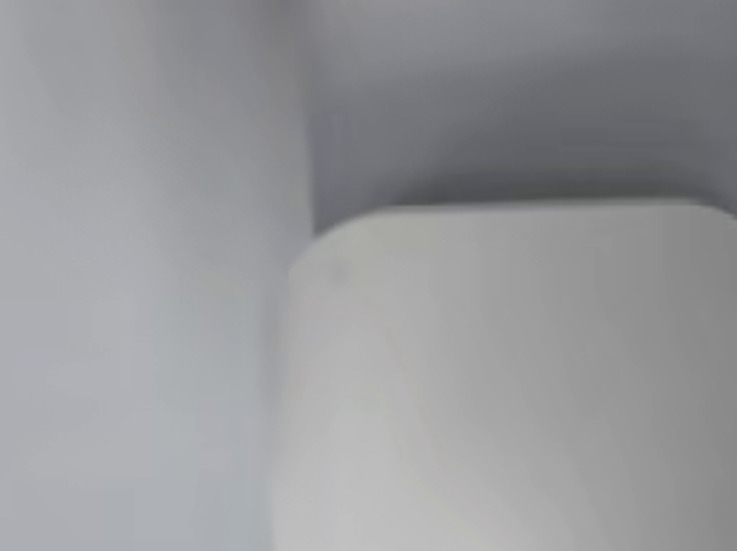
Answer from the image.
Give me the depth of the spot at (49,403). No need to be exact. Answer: 20 centimeters
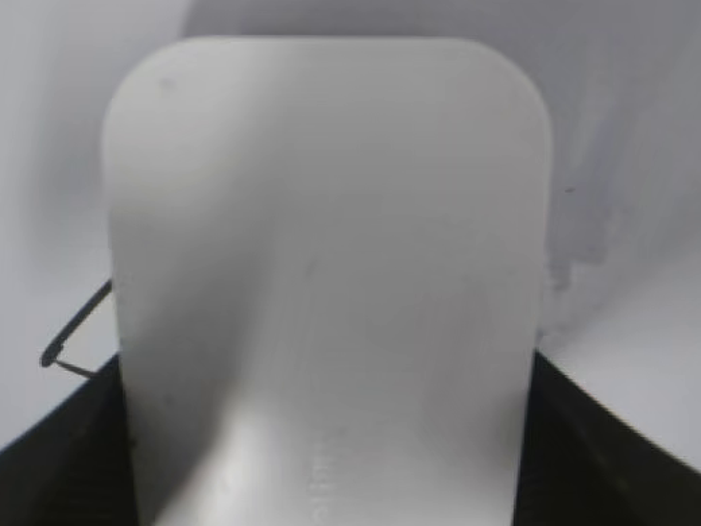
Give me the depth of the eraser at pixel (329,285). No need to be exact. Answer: 10 centimeters
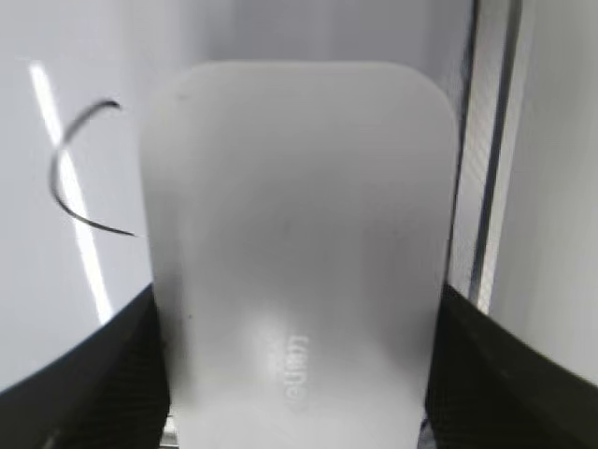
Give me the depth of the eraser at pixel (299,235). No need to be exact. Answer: 9 centimeters
